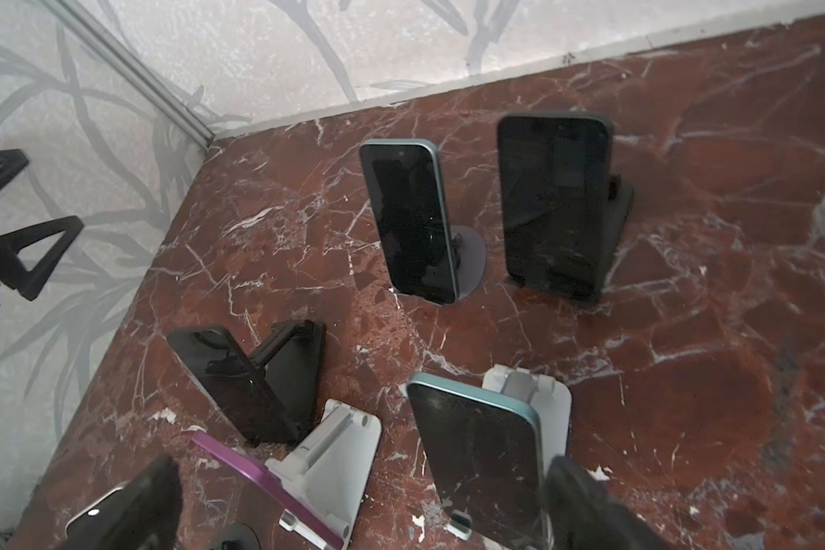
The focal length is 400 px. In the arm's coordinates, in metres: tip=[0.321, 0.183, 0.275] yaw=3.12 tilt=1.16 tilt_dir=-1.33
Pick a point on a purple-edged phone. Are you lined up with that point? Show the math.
Purple-edged phone: pixel (258, 472)
Spot straight below the gripper: (520, 519)
Error right in the picture ≈ -0.134 m
Error up in the picture ≈ 0.024 m
Picture right, in the arm's axes = (cos(yaw), sin(yaw)) = (cos(3.12), sin(3.12)) = (-1.000, 0.022)
Picture up, in the arm's axes = (-sin(yaw), cos(yaw)) = (-0.022, -1.000)
Move = error right * picture right + error up * picture up = -0.134 * (-1.000, 0.022) + 0.024 * (-0.022, -1.000) = (0.133, -0.027) m
New position = tip + move = (0.321, 0.183) + (0.133, -0.027) = (0.454, 0.156) m
Distance to move = sqrt(0.133^2 + (-0.027)^2) = 0.136 m
Lined up (within 0.02 m)? 0.136 >= 0.02, so no
